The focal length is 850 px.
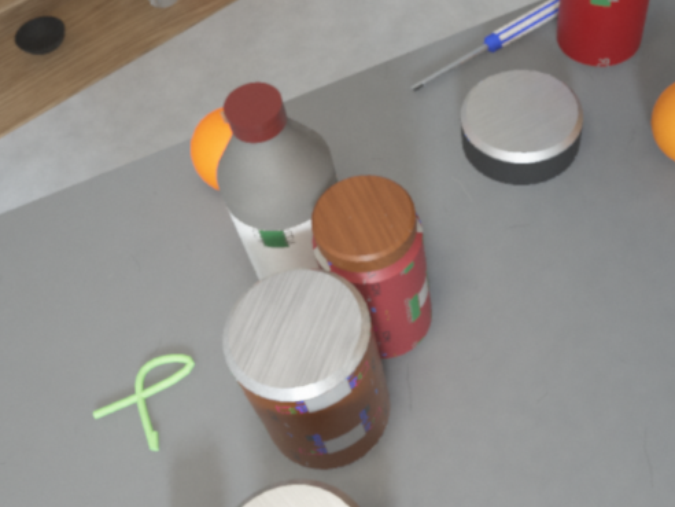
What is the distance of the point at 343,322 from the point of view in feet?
1.38

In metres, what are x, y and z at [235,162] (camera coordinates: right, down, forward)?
(-0.053, -0.048, 0.453)

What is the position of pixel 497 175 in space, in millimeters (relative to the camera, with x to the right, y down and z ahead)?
(110, -54, 576)

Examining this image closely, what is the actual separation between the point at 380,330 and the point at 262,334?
0.297ft

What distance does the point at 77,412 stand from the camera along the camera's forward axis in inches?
21.33

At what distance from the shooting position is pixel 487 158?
568 millimetres

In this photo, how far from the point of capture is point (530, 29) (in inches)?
25.72

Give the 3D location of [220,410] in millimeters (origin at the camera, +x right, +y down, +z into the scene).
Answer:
(-71, 95, 528)

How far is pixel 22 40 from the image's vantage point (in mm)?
1951

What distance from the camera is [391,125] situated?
63.0 centimetres

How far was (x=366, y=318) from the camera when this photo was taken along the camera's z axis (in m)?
0.42

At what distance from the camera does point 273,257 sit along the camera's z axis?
0.50 m

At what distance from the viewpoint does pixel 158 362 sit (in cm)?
54.8
